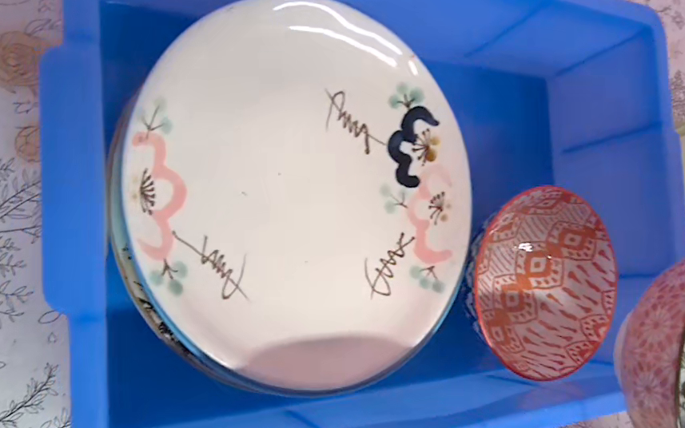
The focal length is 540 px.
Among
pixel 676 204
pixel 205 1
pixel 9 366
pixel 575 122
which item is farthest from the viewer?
pixel 575 122

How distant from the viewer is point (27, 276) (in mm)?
274

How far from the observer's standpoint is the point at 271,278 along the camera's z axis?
0.956 feet

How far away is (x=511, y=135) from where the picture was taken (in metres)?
0.419

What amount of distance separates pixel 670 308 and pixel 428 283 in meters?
0.130

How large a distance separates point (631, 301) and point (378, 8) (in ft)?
0.840

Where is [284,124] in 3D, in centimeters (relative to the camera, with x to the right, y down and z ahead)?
(-3.1, -4.5, 30.4)

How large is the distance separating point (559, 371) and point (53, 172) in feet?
0.941

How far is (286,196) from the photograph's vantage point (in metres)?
0.301

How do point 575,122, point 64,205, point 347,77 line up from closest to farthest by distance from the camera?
point 64,205
point 347,77
point 575,122

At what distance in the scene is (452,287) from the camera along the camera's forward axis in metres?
0.321

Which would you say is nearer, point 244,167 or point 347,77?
point 244,167

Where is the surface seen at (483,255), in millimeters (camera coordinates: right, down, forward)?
(87, 25, 322)

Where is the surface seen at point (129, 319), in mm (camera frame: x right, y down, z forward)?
(-111, 53, 286)

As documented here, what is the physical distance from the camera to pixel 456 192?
33.4cm

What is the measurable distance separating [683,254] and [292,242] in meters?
0.262

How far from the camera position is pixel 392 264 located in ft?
1.052

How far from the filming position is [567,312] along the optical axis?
355 mm

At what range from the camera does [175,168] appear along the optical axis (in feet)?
0.900

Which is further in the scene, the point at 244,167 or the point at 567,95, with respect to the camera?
the point at 567,95

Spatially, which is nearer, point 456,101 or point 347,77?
point 347,77

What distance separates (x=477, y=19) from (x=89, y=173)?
9.78 inches

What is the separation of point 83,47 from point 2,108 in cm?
10.5
